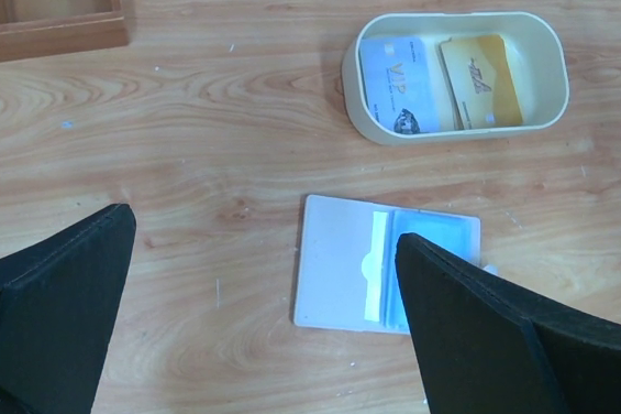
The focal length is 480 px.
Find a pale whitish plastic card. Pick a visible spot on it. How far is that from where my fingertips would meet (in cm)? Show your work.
Where the fingertips would meet: pixel (258, 238), depth ≈ 14.9 cm
Pale whitish plastic card: pixel (353, 229), depth ≈ 38.9 cm
Forward = object depth − fingertip depth = 38.9 − 14.9 = 24.0 cm
Right of the fingertips ≈ 7.7 cm
Down from the fingertips ≈ 2.3 cm
Distance = √(forward² + right² + down²) = √(24.0² + 7.7² + 2.3²) = 25.3 cm
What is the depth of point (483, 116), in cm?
41.8
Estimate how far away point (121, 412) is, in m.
0.348
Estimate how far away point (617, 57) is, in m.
0.465
